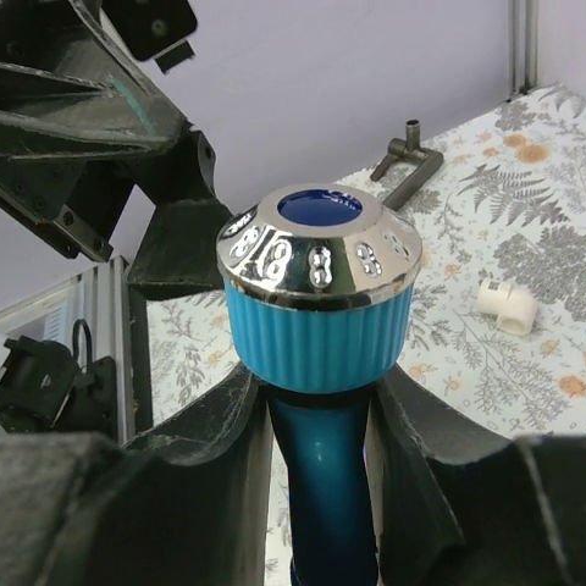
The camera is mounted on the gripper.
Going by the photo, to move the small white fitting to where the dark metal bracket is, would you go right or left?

left

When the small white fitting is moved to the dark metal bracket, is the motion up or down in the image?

up

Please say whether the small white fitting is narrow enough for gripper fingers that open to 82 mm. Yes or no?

yes

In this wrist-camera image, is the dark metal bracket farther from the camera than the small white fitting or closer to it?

farther

